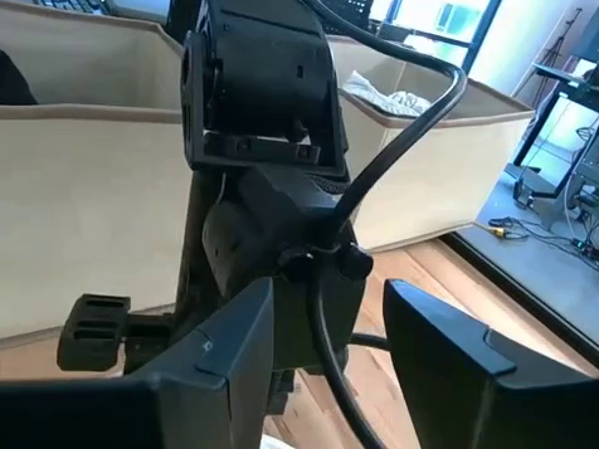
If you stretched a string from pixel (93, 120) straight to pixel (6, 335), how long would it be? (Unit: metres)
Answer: 0.206 m
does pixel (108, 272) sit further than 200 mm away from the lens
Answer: yes
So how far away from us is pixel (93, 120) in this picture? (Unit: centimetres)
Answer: 26.4 cm
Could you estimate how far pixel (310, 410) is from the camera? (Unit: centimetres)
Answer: 35.6 cm
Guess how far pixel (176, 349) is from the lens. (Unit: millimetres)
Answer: 67 mm
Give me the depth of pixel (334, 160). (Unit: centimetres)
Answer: 21.3 cm
